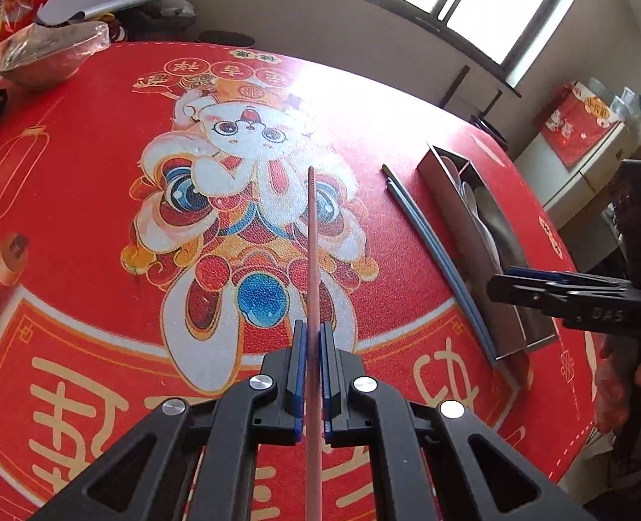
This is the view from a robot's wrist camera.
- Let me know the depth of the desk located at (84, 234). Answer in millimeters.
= 151
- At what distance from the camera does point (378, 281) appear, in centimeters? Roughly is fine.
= 23
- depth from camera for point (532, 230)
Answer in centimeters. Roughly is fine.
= 44
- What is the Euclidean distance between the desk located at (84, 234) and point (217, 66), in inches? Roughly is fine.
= 14
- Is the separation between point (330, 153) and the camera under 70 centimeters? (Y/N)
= Y
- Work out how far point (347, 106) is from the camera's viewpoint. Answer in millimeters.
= 396
